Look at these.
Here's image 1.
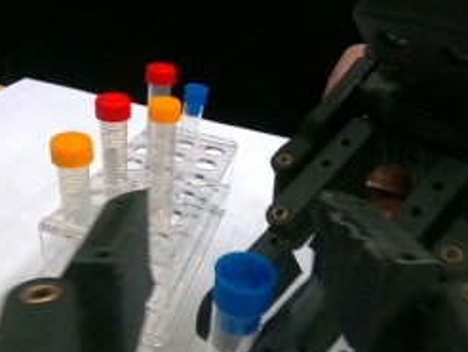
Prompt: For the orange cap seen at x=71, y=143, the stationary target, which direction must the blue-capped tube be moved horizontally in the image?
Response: left

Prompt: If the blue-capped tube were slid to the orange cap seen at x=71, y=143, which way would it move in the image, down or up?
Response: up

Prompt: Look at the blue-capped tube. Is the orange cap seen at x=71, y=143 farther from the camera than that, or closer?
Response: farther

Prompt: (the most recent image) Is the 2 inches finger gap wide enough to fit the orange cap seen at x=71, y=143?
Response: yep

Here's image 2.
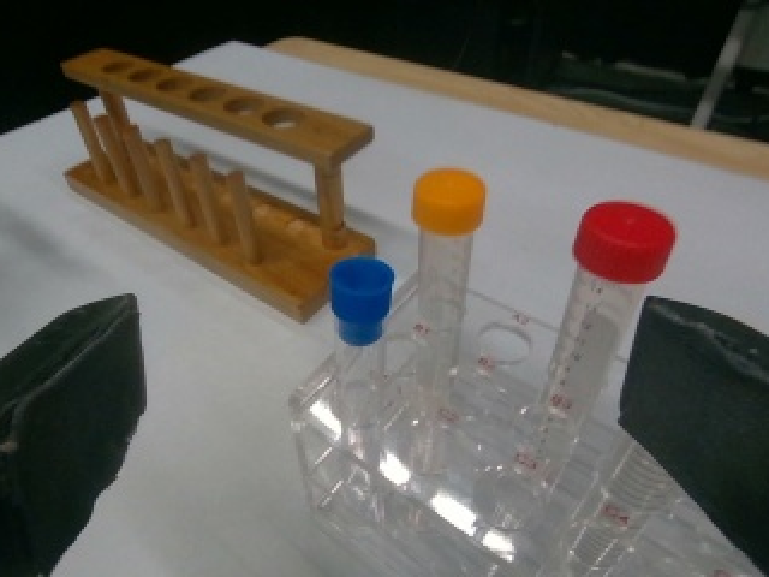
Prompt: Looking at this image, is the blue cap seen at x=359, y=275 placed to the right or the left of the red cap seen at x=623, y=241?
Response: left

